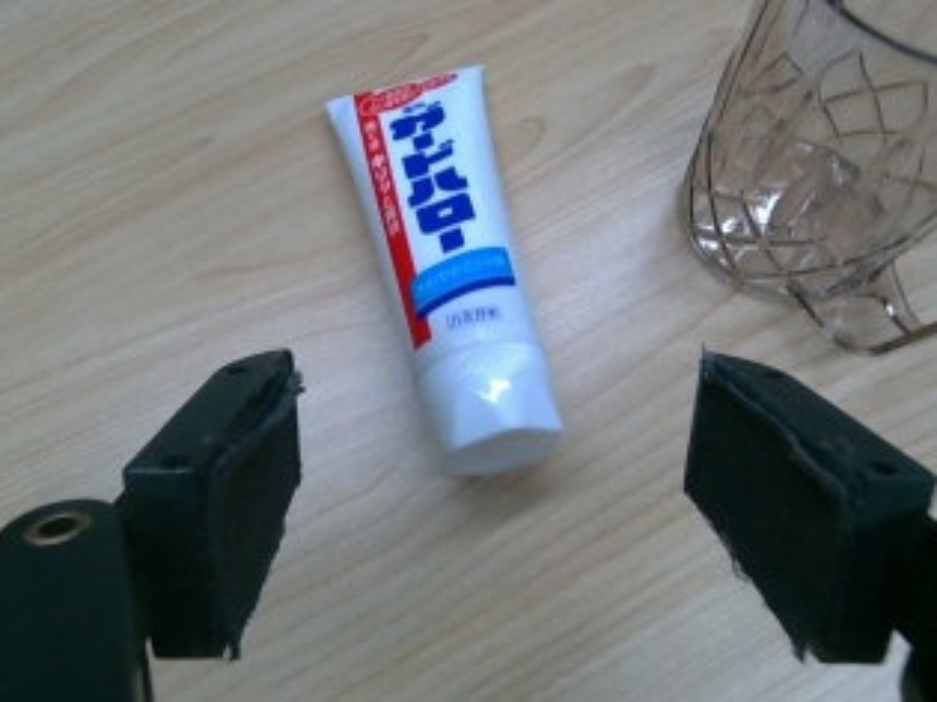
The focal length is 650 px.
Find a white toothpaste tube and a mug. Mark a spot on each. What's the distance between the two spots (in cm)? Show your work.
White toothpaste tube: at (414, 132), depth ~ 22.1 cm
Mug: at (887, 108), depth ~ 13.4 cm
Gap across the image ~ 10.5 cm
Depth gap = 22.1 - 13.4 = 8.7 cm
Total distance = sqrt(gap across the image**2 + depth gap**2) = sqrt(10.5**2 + 8.7**2) = 13.6 cm
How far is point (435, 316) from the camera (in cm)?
18.1
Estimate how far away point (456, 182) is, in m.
0.204
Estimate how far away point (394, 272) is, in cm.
19.7
